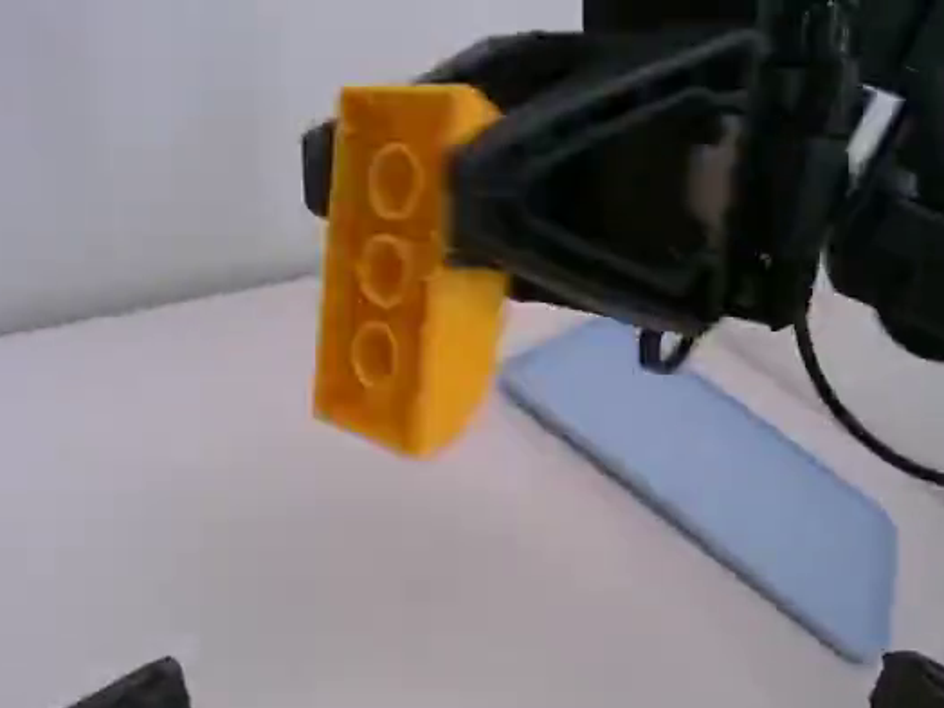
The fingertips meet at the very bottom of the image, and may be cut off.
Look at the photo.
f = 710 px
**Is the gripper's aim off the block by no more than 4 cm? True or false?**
false

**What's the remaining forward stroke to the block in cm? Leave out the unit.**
4.9

